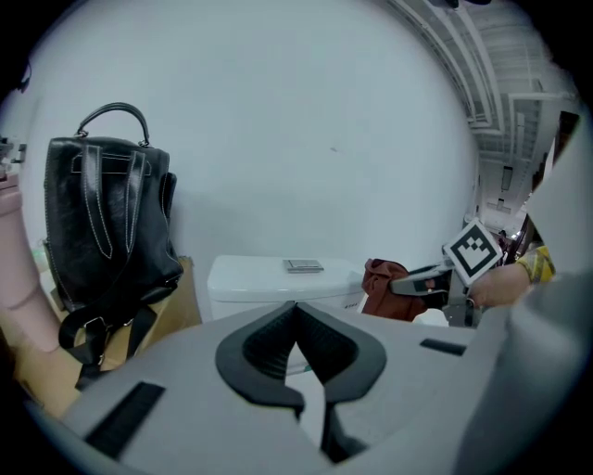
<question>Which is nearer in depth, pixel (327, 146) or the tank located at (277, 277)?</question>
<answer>Comparing pixel (327, 146) with the tank located at (277, 277), the nearer to the camera is the tank located at (277, 277).</answer>
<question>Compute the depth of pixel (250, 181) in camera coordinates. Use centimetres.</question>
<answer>Pixel (250, 181) lies at roughly 35.8 cm from the camera.</answer>
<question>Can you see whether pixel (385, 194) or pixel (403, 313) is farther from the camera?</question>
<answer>Measured from the camera, the farther of pixel (385, 194) and pixel (403, 313) is pixel (385, 194).</answer>
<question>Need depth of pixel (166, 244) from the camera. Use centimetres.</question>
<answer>The distance between the lens and pixel (166, 244) is 24.9 cm.</answer>
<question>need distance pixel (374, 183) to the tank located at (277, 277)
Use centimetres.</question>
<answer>Pixel (374, 183) and the tank located at (277, 277) sit about 50.1 cm from each other.</answer>
